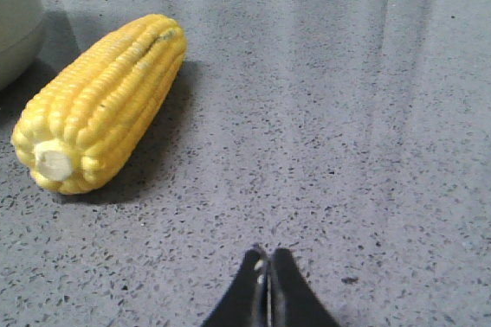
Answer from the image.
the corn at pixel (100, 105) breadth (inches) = 1.9
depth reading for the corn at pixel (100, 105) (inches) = 7.3
